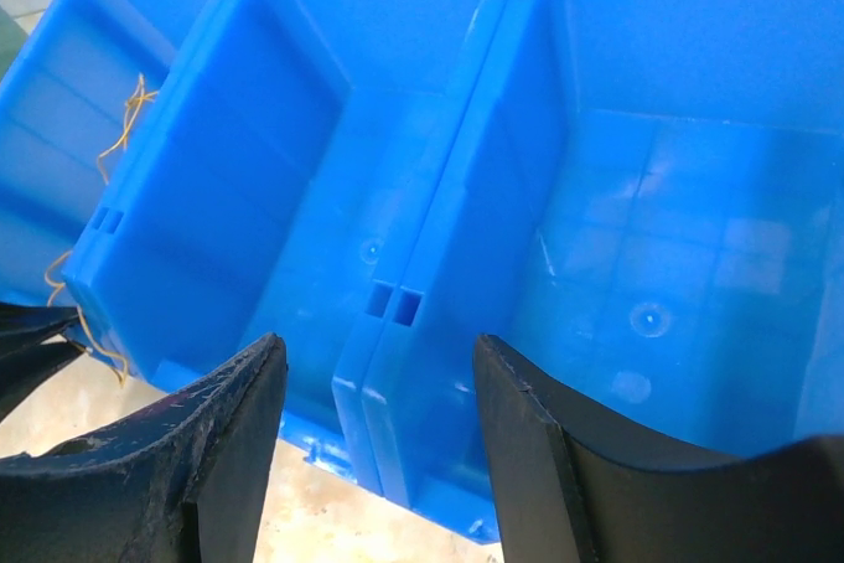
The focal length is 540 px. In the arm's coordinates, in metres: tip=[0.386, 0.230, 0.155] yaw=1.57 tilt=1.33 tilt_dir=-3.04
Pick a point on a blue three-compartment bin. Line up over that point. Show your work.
Blue three-compartment bin: pixel (575, 160)
Going straight down, the gripper lands at: (416, 369)
Error right in the image ≈ 0.062 m
Error up in the image ≈ 0.133 m
Image right, in the arm's axes = (cos(yaw), sin(yaw)) = (cos(1.57), sin(1.57)) = (0.001, 1.000)
Image up, in the arm's axes = (-sin(yaw), cos(yaw)) = (-1.000, 0.001)
Move = error right × image right + error up × image up = 0.062 × (0.001, 1.000) + 0.133 × (-1.000, 0.001) = (-0.133, 0.062) m
Goal = tip + move = (0.386, 0.230) + (-0.133, 0.062) = (0.253, 0.292) m
Distance to move = √((-0.133)² + 0.062²) = 0.147 m
Lined up already (within 0.02 m)? 0.147 ≥ 0.02, so no
